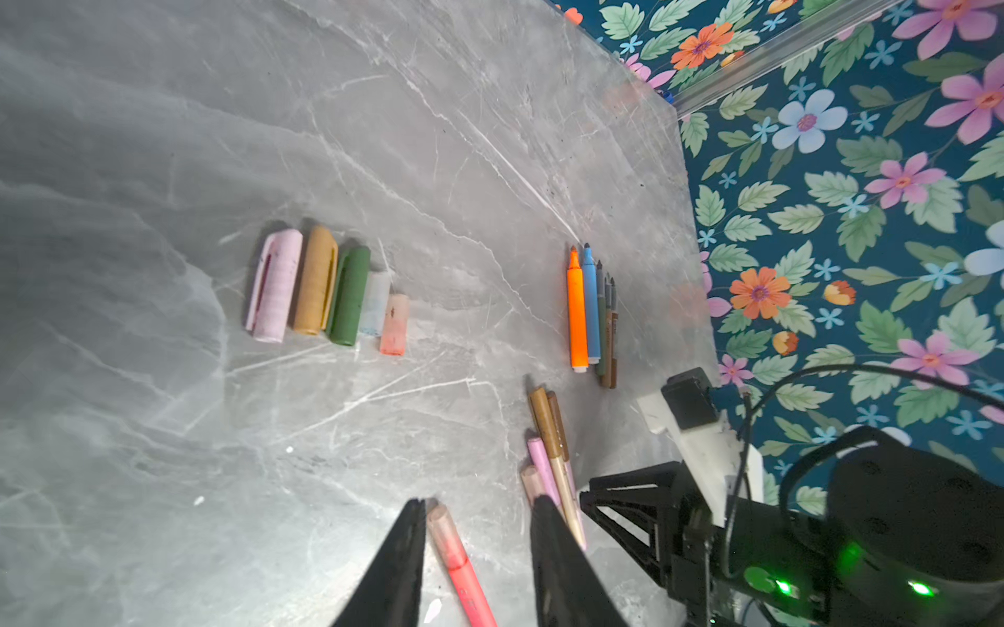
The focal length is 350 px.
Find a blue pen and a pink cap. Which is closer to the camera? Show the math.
Blue pen: at (587, 251), depth: about 38.5 cm
Pink cap: at (273, 286), depth: about 18.2 cm
Depths: 18.2 < 38.5
Closer: pink cap
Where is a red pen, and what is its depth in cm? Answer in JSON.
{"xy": [461, 584], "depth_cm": 22.9}
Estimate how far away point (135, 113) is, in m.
0.163
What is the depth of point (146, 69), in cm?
16.8
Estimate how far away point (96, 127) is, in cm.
15.4
